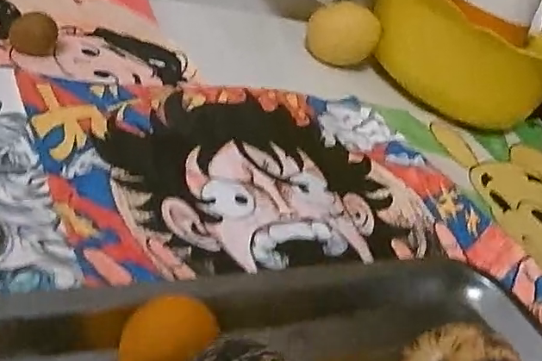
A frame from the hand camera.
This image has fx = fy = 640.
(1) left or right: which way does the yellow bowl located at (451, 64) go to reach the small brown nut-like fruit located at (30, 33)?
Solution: left
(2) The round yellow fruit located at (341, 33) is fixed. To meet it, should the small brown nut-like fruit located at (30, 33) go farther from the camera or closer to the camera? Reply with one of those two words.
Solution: farther
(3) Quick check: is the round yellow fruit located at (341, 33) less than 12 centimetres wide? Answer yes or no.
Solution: yes
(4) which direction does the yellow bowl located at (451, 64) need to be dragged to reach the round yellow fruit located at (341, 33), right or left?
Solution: left
